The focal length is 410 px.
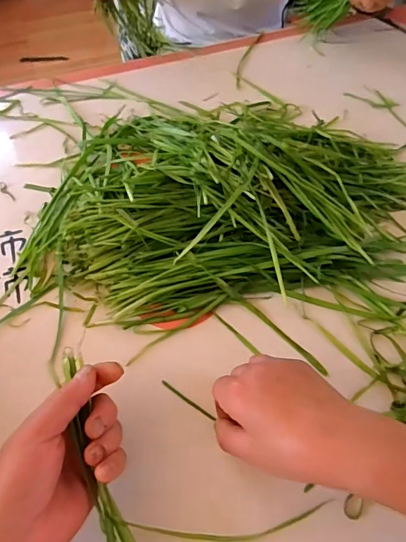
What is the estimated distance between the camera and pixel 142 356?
1.201ft

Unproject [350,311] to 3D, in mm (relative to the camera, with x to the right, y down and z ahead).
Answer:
(142, 39, 391)

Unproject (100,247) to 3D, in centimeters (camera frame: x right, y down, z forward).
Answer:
(-10.5, -2.4, 41.4)

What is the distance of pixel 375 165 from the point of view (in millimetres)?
483

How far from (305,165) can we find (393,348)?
21.7cm

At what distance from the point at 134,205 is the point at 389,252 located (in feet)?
0.890

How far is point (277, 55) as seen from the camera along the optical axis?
67.6 cm

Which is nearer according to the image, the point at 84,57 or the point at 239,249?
the point at 239,249

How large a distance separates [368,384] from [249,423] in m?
0.137

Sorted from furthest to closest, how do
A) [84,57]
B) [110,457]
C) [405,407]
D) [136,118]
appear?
1. [84,57]
2. [136,118]
3. [405,407]
4. [110,457]

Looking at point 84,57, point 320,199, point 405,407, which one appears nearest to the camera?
point 405,407

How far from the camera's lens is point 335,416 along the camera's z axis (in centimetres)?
25.0

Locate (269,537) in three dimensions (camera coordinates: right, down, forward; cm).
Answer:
(4.7, 18.9, 29.0)

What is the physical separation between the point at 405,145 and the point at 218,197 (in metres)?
0.292

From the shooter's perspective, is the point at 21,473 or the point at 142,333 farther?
the point at 142,333

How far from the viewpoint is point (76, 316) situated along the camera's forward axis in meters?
0.395

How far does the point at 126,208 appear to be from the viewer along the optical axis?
0.430 metres

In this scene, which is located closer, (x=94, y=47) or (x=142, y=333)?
(x=142, y=333)

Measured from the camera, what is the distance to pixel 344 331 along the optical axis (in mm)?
379

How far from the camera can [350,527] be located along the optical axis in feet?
0.955

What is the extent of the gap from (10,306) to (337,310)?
1.058 feet

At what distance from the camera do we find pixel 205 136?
47.1cm

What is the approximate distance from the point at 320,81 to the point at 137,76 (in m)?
0.299
